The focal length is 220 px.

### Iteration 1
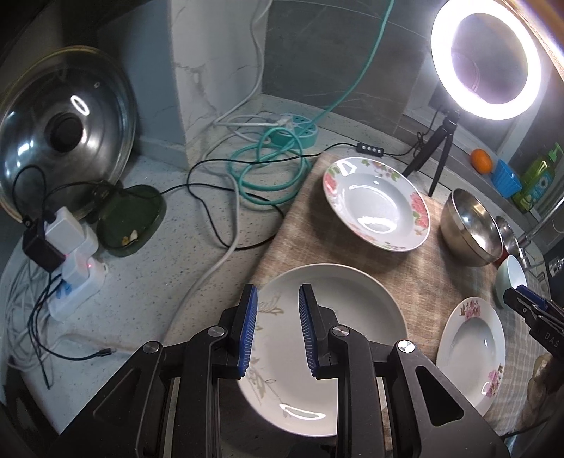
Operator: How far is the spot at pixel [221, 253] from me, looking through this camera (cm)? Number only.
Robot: 28.4

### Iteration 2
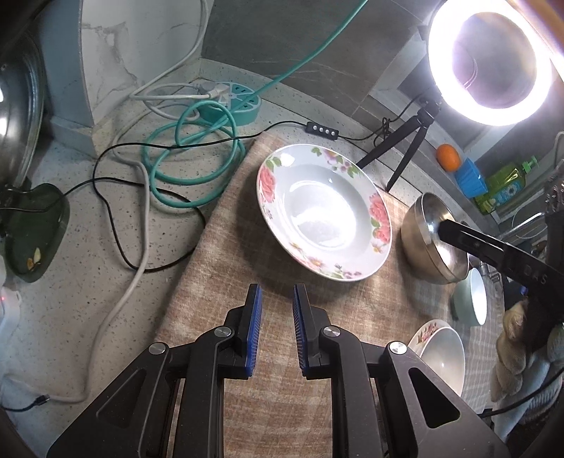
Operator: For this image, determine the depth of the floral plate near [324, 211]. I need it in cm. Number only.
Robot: 26.3
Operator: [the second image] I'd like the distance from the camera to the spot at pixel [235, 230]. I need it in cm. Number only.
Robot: 21.2
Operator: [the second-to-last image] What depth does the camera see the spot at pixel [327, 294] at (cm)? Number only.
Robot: 23.5
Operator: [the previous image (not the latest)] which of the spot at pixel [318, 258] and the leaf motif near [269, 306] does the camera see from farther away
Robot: spot at pixel [318, 258]
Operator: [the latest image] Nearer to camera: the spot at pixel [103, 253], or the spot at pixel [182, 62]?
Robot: spot at pixel [103, 253]
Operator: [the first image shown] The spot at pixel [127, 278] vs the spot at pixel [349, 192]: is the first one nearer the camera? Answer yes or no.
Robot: yes
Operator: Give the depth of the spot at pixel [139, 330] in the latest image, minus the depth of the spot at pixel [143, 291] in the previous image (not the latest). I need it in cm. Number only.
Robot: -7.2
